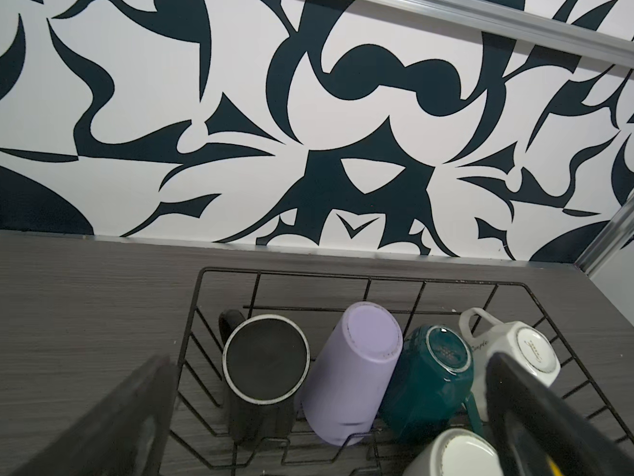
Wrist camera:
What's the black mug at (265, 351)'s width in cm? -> about 7.0 cm
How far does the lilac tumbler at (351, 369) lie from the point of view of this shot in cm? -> about 29.2 cm
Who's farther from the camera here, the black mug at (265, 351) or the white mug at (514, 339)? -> the white mug
